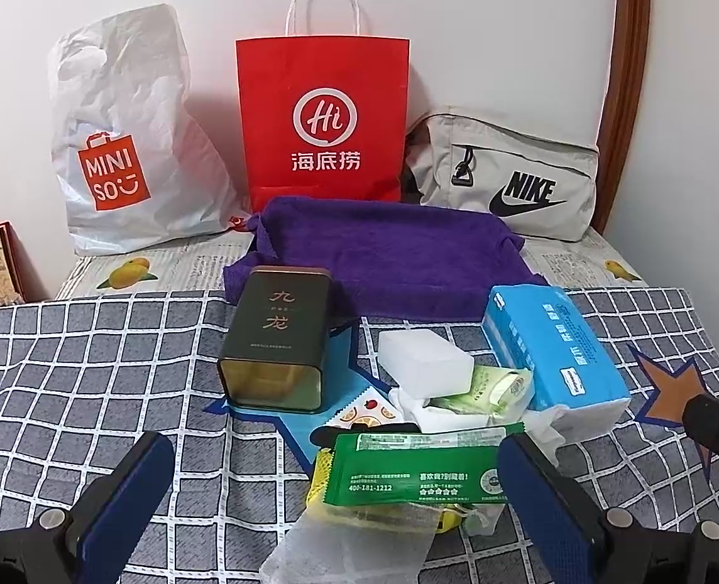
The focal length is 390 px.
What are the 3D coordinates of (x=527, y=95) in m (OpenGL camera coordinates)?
(0.325, 0.382, -0.625)

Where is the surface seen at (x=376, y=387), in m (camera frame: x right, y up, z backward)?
(0.015, -0.082, -0.327)

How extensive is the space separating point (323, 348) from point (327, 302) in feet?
0.16

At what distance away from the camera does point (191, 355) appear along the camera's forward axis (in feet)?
1.08

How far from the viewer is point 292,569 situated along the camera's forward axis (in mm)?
196

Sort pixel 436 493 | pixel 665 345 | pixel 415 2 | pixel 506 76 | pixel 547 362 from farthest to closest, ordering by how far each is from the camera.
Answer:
1. pixel 506 76
2. pixel 415 2
3. pixel 665 345
4. pixel 547 362
5. pixel 436 493

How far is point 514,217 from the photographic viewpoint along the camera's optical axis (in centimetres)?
56.2

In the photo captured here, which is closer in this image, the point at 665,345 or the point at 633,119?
the point at 665,345

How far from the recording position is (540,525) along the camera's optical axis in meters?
0.07

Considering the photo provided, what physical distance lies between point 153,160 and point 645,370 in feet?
2.08

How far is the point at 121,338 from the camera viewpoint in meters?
0.34

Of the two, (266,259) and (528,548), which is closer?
(528,548)

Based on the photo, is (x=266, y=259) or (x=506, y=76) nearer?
(x=266, y=259)

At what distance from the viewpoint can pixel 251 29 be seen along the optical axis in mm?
491

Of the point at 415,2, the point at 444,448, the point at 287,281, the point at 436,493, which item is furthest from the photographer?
the point at 415,2

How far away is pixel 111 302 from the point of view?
0.36 meters

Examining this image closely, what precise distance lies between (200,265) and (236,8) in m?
0.42

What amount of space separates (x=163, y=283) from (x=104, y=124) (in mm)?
214

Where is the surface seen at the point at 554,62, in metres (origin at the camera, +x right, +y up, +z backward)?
(0.381, 0.454, -0.586)

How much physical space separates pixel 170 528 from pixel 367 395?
188mm

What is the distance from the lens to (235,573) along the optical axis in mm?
185

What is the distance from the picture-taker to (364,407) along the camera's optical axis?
0.997ft

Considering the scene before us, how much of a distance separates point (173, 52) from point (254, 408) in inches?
16.13
